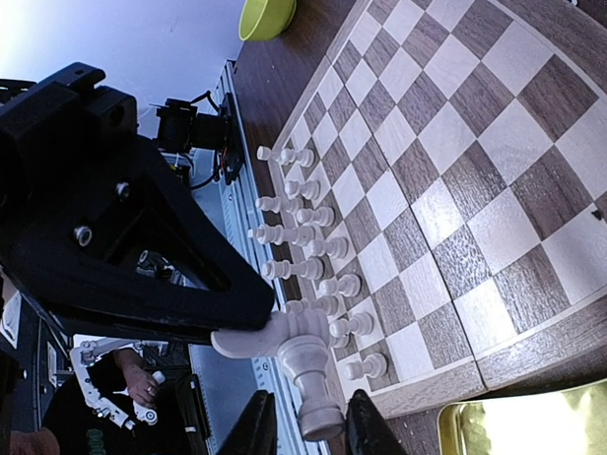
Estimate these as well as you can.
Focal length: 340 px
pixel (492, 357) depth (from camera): 13 cm
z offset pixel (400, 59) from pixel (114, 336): 9 cm
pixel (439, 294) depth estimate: 17 cm
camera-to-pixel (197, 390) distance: 72 cm
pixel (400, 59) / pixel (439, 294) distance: 15 cm
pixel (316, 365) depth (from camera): 10 cm
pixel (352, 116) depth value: 24 cm
